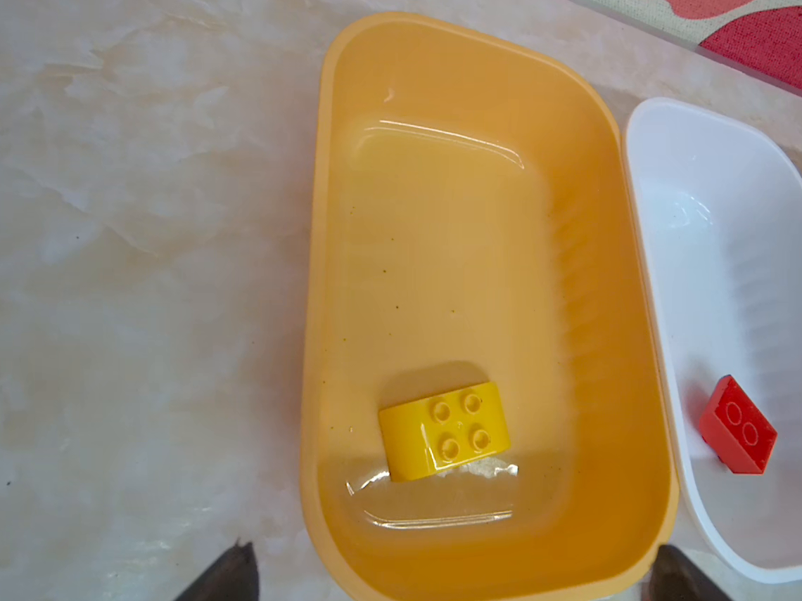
Q: After spinning the image half a turn, is the red brick @ column 736, row 427 on the right-hand side?
A: no
Q: Should a centred tool travel towards or away from the right side of the frame to grab the red brick @ column 736, row 427?
A: towards
Q: Does the yellow bin @ column 320, row 293 need a smaller clear spot on the shelf than the red brick @ column 736, row 427 before the robot sets it down?
A: no
Q: If your backpack had only a little room left, which would be easier to squeeze in: the yellow brick @ column 444, row 429 or the yellow bin @ column 320, row 293?
A: the yellow brick
